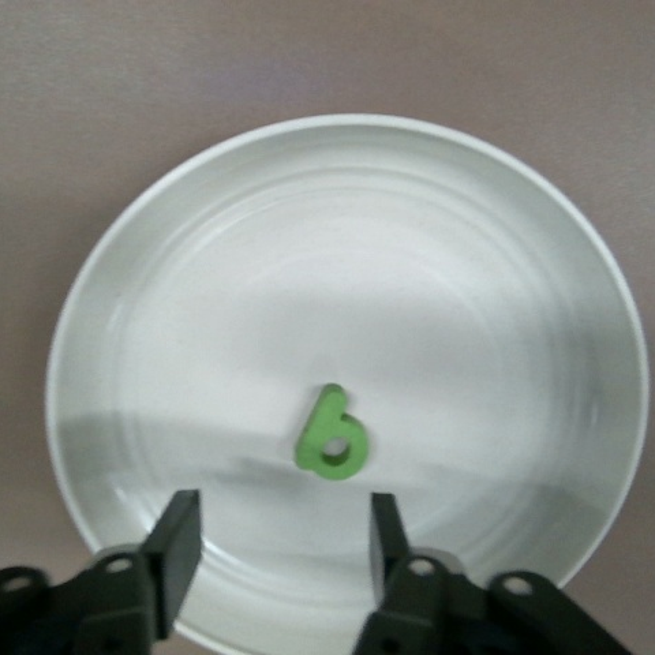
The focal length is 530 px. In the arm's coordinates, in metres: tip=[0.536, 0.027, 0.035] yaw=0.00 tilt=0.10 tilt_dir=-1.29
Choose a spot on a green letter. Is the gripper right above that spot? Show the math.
Green letter: at (332, 434)
Going straight down, the gripper lands at: (290, 467)
Gap right in the picture ≈ 0.016 m
Gap up in the picture ≈ 0.017 m
Picture right, in the arm's axes = (cos(yaw), sin(yaw)) = (cos(0.00), sin(0.00)) = (1.000, 0.000)
Picture up, in the arm's axes = (-sin(yaw), cos(yaw)) = (0.000, 1.000)
Move = gap right × picture right + gap up × picture up = 0.016 × (1.000, 0.000) + 0.017 × (0.000, 1.000) = (0.016, 0.017) m
Goal = tip + move = (0.536, 0.027) + (0.016, 0.017) = (0.552, 0.044) m
Length of the move = √(0.016² + 0.017²) = 0.023 m
Lined up (within 0.02 m)? 0.023 ≥ 0.02, so no
